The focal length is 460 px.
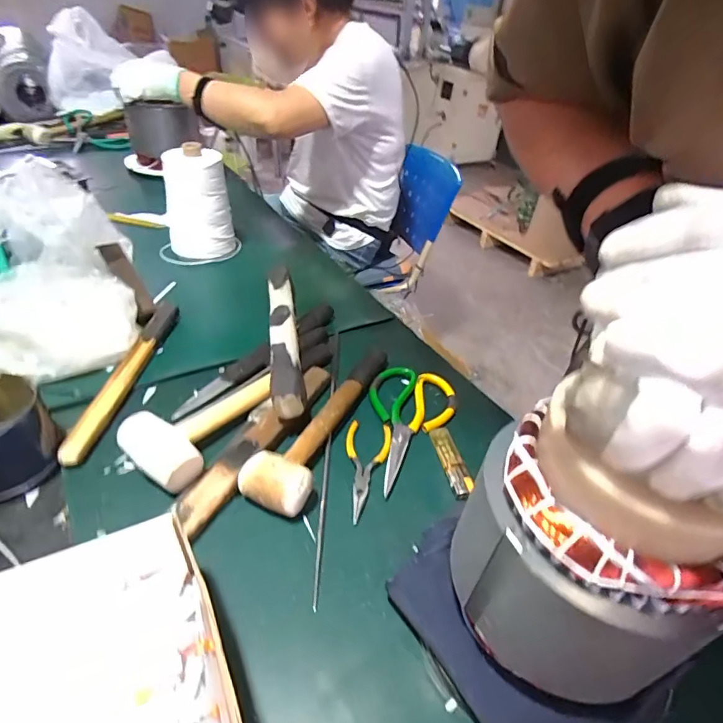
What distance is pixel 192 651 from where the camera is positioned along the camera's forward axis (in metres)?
0.311

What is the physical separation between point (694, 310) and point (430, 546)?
28.5cm

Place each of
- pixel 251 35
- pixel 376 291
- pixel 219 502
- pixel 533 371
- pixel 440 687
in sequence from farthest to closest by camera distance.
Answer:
pixel 533 371 → pixel 376 291 → pixel 251 35 → pixel 219 502 → pixel 440 687

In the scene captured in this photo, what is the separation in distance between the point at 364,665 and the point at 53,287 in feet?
1.807

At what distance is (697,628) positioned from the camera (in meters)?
0.235

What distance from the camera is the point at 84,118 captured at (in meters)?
1.271

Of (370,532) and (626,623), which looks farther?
(370,532)

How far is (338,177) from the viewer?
1.158 meters

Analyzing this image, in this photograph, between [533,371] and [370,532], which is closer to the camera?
[370,532]

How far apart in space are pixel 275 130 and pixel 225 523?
810mm

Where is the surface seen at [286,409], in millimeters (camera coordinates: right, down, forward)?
(-76, 48, 462)

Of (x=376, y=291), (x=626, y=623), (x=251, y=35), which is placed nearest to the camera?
(x=626, y=623)

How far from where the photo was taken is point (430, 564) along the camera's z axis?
0.378 meters

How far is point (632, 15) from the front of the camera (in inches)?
8.39

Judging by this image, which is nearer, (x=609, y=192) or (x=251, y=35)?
(x=609, y=192)

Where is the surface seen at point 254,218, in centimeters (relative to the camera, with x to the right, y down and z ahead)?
(-22.4, -29.9, 95.5)

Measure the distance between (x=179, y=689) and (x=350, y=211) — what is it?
1147mm

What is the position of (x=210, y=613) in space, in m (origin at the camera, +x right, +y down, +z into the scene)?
(-0.114, 0.191, 0.347)

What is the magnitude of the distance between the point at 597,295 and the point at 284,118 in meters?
0.897

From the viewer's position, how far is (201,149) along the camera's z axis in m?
0.713

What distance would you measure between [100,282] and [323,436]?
371 millimetres

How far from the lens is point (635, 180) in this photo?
11.02 inches

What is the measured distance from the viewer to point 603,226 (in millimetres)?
274
